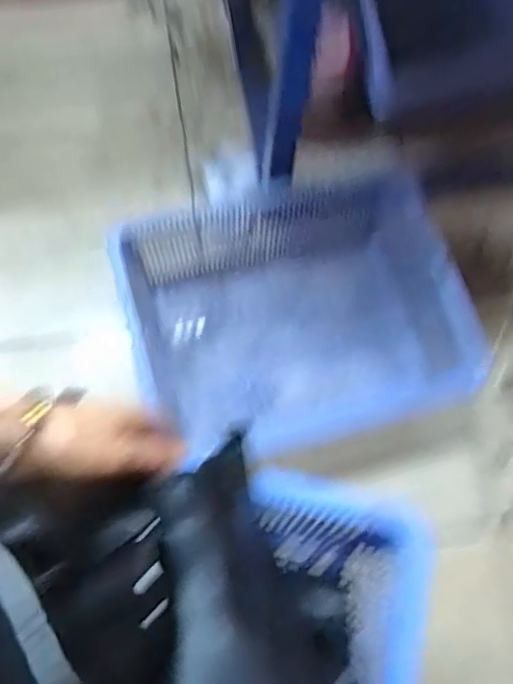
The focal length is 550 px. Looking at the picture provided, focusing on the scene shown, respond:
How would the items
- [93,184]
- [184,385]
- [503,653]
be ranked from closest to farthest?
1. [503,653]
2. [184,385]
3. [93,184]

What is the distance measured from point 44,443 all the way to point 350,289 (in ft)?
2.307

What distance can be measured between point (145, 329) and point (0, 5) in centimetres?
73.2

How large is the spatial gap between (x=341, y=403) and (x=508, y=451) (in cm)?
28.7

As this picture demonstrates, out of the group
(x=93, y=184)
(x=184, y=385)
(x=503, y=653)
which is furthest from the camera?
(x=93, y=184)

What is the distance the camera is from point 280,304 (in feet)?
3.100

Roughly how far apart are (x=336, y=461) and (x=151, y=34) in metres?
0.898

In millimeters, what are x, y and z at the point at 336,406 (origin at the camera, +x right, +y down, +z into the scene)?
(131, 106, 896)

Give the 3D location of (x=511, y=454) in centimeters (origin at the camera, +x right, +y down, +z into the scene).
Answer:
(42.0, 18.6, 90.1)

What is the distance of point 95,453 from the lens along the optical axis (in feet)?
1.180

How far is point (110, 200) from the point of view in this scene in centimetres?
105.9

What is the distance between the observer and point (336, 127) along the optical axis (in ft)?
3.112

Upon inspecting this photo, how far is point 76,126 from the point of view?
3.618ft

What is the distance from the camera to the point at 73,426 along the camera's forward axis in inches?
13.92

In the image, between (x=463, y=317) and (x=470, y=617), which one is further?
(x=463, y=317)

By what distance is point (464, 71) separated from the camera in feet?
2.915

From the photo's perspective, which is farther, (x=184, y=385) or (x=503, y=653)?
(x=184, y=385)

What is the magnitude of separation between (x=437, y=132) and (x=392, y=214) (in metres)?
0.157

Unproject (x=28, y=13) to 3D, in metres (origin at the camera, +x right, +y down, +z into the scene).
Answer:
(-0.446, -0.644, 1.071)

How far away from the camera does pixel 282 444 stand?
0.861 meters

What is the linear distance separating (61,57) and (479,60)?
78.4 centimetres

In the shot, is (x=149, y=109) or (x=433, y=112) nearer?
(x=433, y=112)

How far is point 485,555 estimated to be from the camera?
81.8 cm
